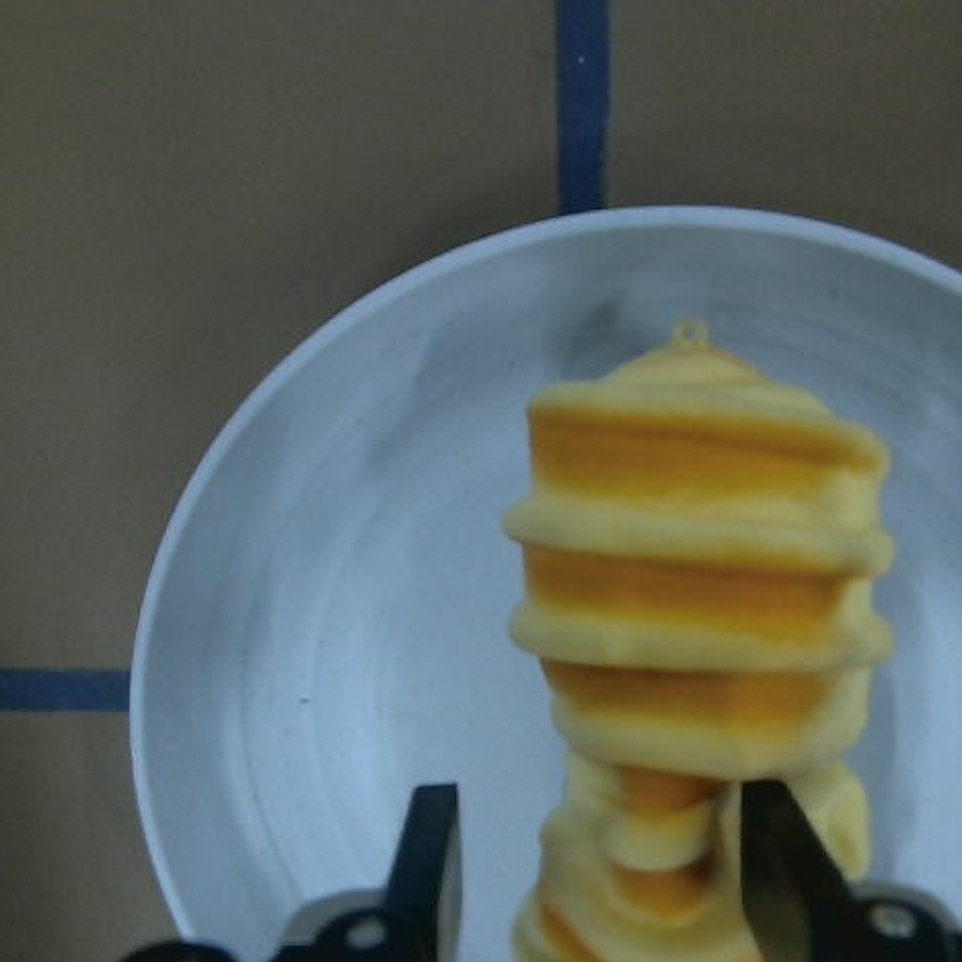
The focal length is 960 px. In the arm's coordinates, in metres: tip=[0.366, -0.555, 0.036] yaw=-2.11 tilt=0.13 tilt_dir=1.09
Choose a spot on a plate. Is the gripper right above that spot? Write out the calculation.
Plate: pixel (329, 667)
Going straight down, the gripper lands at: (598, 837)
Offset right in the image ≈ -0.058 m
Offset up in the image ≈ 0.018 m
Image right, in the arm's axes = (cos(yaw), sin(yaw)) = (cos(-2.11), sin(-2.11)) = (-0.513, -0.858)
Image up, in the arm's axes = (-sin(yaw), cos(yaw)) = (0.858, -0.513)
Move = offset right * image right + offset up * image up = -0.058 * (-0.513, -0.858) + 0.018 * (0.858, -0.513) = (0.045, 0.041) m
Goal = tip + move = (0.366, -0.555) + (0.045, 0.041) = (0.411, -0.514) m
Length of the move = sqrt(0.045^2 + 0.041^2) = 0.061 m
Lined up (within 0.02 m)? 0.061 >= 0.02, so no
